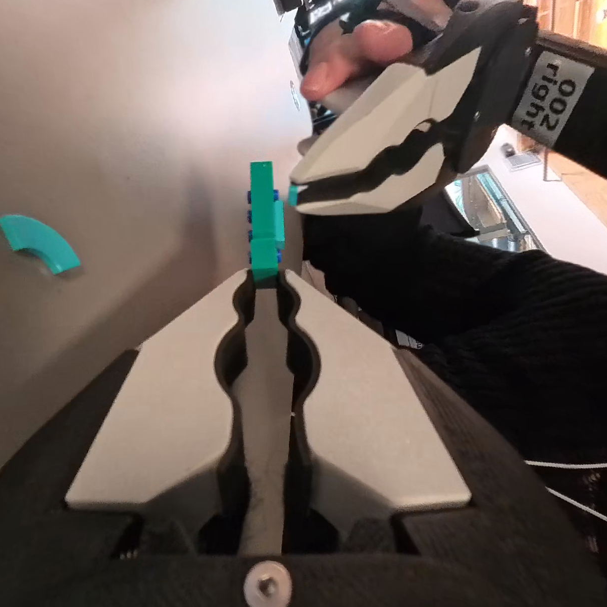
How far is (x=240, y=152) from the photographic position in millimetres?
268

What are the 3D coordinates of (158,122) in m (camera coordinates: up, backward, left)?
(0.078, -0.172, 0.064)

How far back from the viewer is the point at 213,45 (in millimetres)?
264

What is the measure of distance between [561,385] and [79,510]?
1.040ft

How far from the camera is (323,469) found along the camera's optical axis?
69mm

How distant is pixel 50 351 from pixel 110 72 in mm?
109

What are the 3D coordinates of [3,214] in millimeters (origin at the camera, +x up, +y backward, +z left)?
(21, -91, 72)

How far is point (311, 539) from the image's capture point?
215 mm

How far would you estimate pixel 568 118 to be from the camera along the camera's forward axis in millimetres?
217

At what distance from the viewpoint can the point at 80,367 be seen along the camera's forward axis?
102 mm

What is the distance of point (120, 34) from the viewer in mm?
157

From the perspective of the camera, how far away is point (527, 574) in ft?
0.19

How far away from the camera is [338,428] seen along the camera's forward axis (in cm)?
7.6

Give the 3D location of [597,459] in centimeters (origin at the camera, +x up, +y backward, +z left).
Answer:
(-9.3, -25.1, -17.0)

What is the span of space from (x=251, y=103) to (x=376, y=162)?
0.606 feet
